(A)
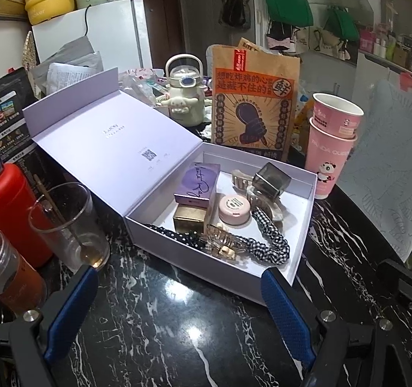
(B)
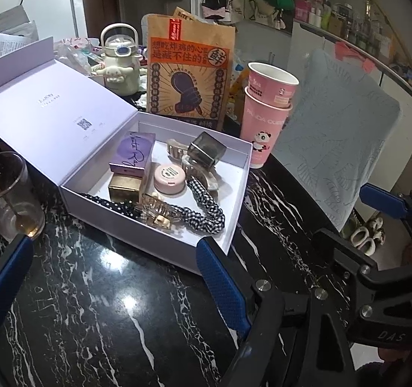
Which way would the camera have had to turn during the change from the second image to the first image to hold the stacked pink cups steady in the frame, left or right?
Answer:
Right.
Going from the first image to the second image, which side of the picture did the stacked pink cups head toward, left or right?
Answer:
Left.
